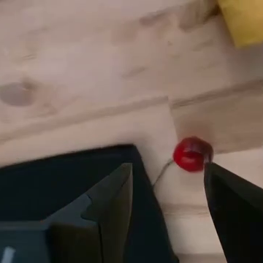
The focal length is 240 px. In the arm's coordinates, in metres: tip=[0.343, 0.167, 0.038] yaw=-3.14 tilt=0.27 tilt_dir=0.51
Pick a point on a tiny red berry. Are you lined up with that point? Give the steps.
Tiny red berry: pixel (194, 154)
Spot straight below the gripper: (181, 137)
Error right in the image ~ 0.008 m
Error up in the image ~ -0.006 m
Image right, in the arm's axes = (cos(yaw), sin(yaw)) = (cos(-3.14), sin(-3.14)) = (-1.000, -0.002)
Image up, in the arm's axes = (-sin(yaw), cos(yaw)) = (0.002, -1.000)
Move = error right * image right + error up * image up = 0.008 * (-1.000, -0.002) + (-0.006) * (0.002, -1.000) = (-0.008, 0.006) m
Target = tip + move = (0.343, 0.167) + (-0.008, 0.006) = (0.335, 0.173) m
Length of the move = sqrt((-0.008)**2 + 0.006**2) = 0.010 m
Lined up (within 0.02 m)? 0.010 < 0.02, so yes
